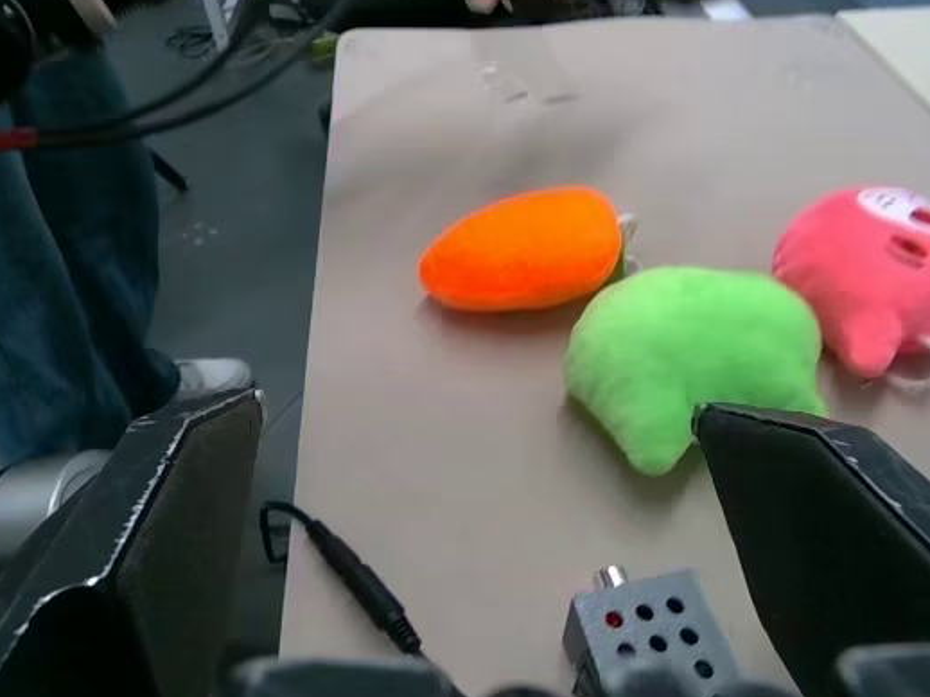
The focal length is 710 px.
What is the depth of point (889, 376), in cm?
29.8
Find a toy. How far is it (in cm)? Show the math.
Location: (521, 248)
Endpoints: (419, 270), (625, 235)
Size in pixels = √((625 − 419)² + (270 − 235)²) = 209 px
Actual size ≈ 9.4 cm
Depth = focal length × actual size ÷ size in pixels = 710 × 9.4 ÷ 209 = 31.9 cm
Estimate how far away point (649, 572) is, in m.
0.248
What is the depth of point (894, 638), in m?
0.064
